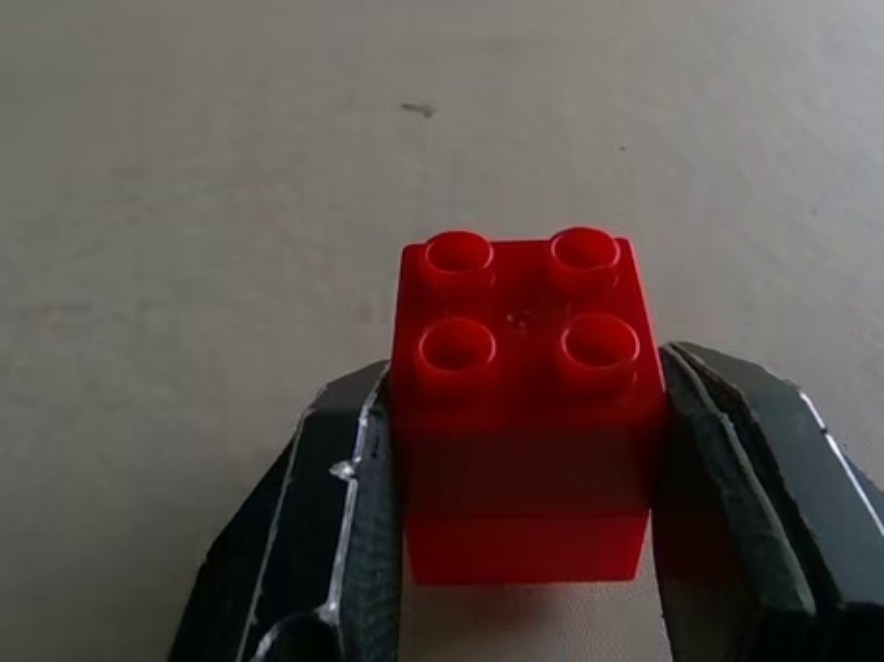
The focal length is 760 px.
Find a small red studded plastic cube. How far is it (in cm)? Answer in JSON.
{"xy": [524, 399], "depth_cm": 8.2}
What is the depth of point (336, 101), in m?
0.20
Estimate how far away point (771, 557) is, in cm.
5.9
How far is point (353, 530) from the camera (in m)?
0.06
